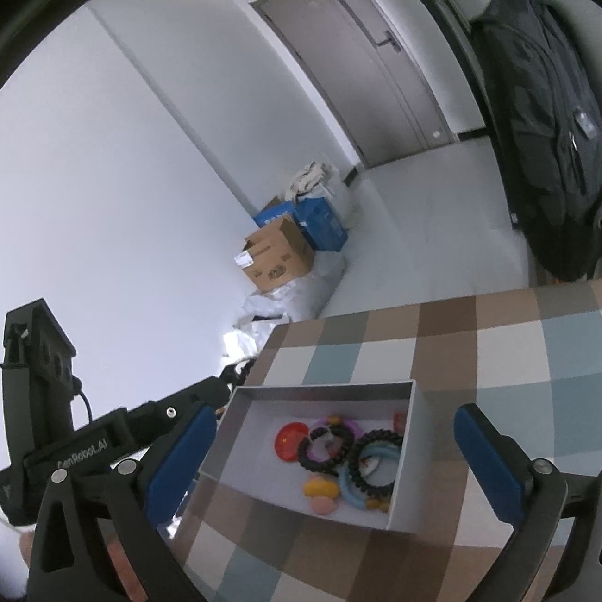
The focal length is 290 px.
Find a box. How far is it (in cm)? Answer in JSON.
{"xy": [278, 253], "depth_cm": 110.9}
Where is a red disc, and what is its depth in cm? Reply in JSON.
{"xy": [291, 433], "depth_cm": 26.5}
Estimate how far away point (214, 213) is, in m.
1.119
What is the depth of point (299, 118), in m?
1.690
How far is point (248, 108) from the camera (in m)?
1.295
